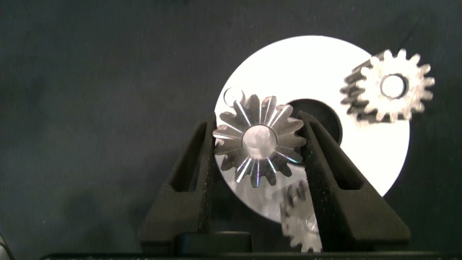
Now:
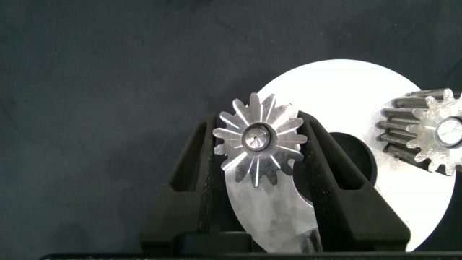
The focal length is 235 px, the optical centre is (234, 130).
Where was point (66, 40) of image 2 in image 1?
[81, 32]
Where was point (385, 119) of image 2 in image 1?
[346, 85]
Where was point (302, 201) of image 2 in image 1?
hidden
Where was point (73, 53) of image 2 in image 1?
[86, 43]
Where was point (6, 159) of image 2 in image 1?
[29, 136]
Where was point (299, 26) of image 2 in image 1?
[273, 12]
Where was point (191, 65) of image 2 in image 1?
[184, 48]
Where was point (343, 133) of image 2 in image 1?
[313, 99]
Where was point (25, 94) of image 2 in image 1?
[46, 80]
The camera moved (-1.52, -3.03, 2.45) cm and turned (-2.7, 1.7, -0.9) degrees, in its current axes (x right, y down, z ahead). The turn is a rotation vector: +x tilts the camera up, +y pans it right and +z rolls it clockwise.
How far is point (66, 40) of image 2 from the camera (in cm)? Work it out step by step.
Match in image 1: (81, 32)
Lens distortion: small
With the camera's turn undone = (81, 32) rotated by (2.7, -1.7, 0.9) degrees = (69, 14)
Shift in y = 14 - 40 = -26 px
Pixels from centre = 14 - 130 = -116 px
Depth = (focal length * move down - pixels from centre * move ahead) / shift = (235 * (-3.03) - (-116) * 2.45) / (-26) = (-712.05 - (-284.2)) / (-26) = -427.85 / (-26) = 16.5 cm
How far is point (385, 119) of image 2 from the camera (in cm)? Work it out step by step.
Match in image 1: (346, 85)
Lens distortion: small
With the camera's turn undone = (346, 85) rotated by (2.7, -1.7, 0.9) degrees = (339, 76)
Shift in x = 339 - 385 = -46 px
Pixels from centre = 339 - 234 = 105 px
Depth = (focal length * move right - pixels from centre * move ahead) / shift = (235 * (-1.52) - 105 * 2.45) / (-46) = (-357.2 - 257.25) / (-46) = -614.45 / (-46) = 13.4 cm
